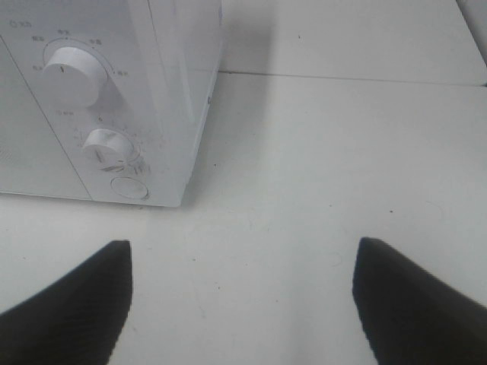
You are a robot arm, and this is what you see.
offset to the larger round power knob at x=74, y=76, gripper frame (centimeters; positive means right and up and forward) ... (-11, 4, 15)
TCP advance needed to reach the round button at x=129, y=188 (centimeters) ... 24
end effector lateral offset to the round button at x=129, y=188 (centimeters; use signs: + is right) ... -11
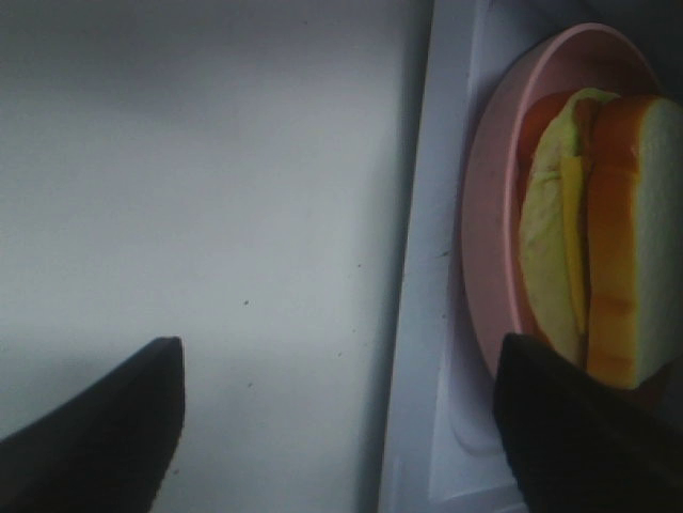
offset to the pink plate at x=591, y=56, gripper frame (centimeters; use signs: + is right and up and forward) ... (14, 6, 20)
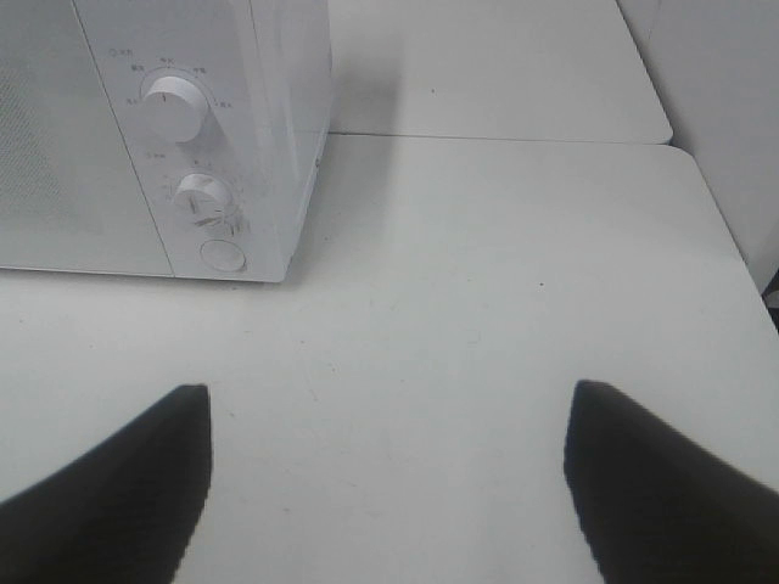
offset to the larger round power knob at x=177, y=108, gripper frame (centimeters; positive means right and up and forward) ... (-12, 3, 28)
